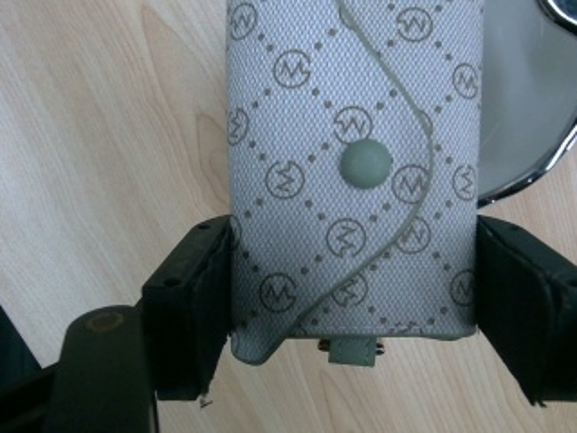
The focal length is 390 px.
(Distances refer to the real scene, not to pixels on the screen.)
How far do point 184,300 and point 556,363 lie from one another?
2.60 inches

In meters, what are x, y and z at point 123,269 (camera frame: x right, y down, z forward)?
(-0.087, 0.028, 0.216)

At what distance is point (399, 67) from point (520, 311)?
5.5 cm

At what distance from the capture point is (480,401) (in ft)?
0.85

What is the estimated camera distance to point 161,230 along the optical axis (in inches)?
8.48

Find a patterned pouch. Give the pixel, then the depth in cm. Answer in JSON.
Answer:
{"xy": [356, 170], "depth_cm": 8.2}

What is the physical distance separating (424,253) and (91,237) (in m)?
0.18

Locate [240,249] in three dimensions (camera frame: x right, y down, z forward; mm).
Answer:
(-11, 7, 89)

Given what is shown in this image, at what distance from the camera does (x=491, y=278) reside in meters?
0.08

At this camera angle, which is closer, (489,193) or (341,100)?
(341,100)

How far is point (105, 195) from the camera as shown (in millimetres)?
209

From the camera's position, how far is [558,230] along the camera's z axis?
0.24m

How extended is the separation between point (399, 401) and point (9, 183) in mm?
255

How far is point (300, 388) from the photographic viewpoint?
24.0 centimetres

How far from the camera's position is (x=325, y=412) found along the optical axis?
245 mm

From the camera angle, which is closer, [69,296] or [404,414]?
[69,296]

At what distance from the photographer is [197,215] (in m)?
0.22

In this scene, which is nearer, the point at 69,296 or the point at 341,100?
the point at 341,100
